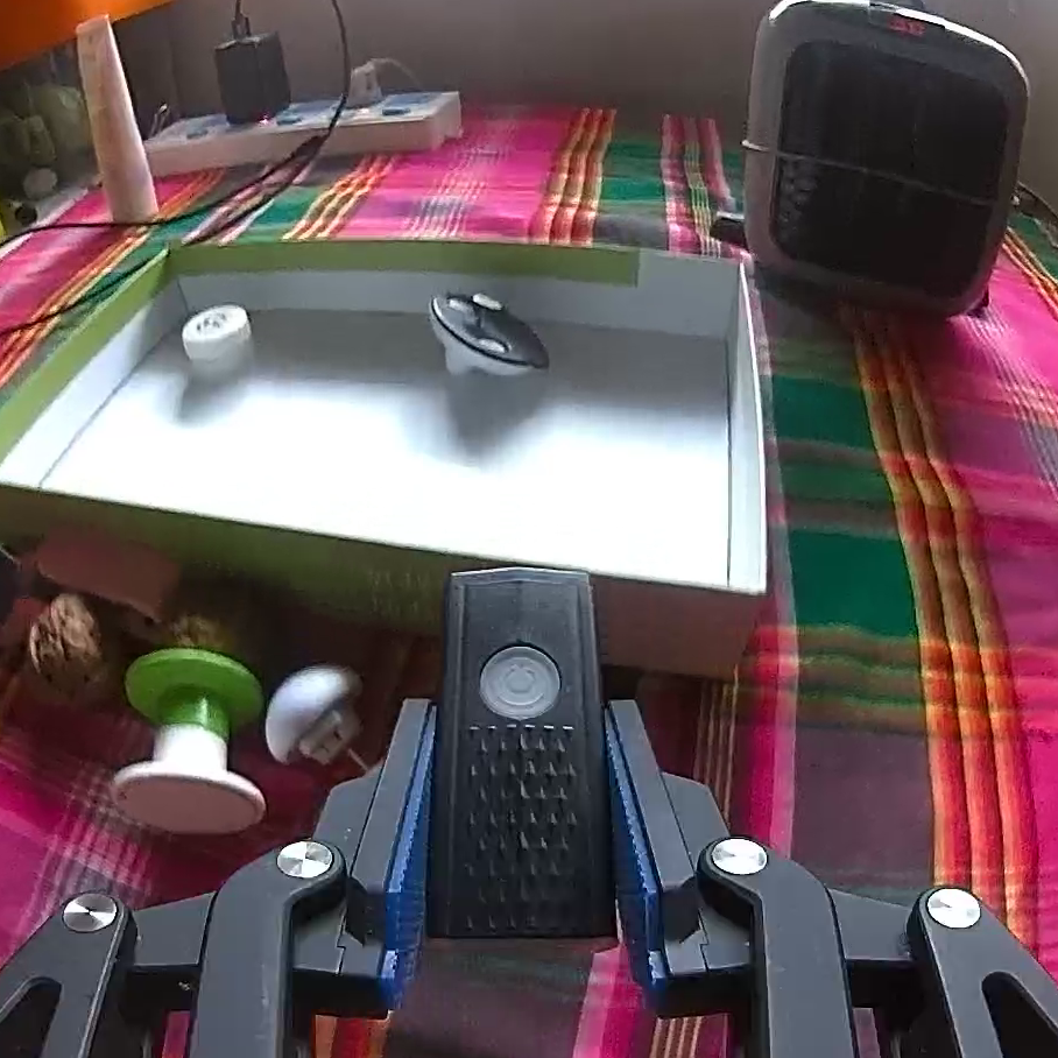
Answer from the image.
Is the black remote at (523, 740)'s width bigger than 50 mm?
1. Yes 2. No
2
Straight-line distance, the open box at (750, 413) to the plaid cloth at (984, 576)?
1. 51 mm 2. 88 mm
2
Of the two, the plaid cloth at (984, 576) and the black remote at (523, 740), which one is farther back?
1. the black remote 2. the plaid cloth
2
